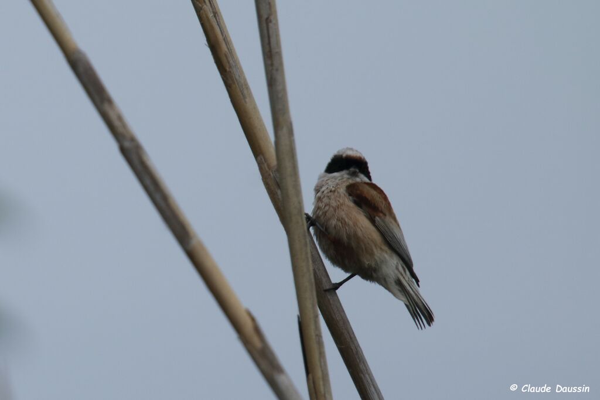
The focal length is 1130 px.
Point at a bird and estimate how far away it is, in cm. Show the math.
Pixel: (364, 232)
Edges: (326, 167), (420, 327)
Size in the image = sqrt((420 - 326)**2 + (327 - 167)**2) = 186 px
Actual size ~ 9.3 cm
Depth = focal length * actual size / size in the image = 1130 * 9.3 / 186 = 56.5 cm
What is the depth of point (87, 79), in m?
0.303
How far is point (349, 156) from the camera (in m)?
0.589
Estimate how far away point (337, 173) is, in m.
0.589
